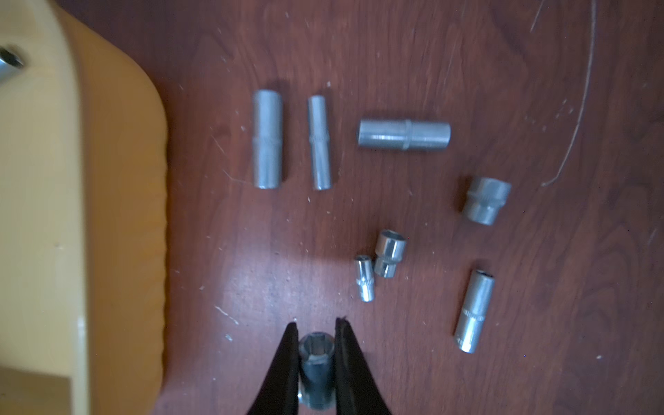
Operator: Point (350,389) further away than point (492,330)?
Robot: no
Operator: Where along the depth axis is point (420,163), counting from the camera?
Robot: roughly 13.6 cm
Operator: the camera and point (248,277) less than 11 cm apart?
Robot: no
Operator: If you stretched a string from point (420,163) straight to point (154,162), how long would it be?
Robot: roughly 15.0 cm
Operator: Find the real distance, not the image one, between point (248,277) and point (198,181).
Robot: roughly 6.3 cm
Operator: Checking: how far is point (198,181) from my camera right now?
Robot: roughly 14.1 cm
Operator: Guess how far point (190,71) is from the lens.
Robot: roughly 13.4 cm
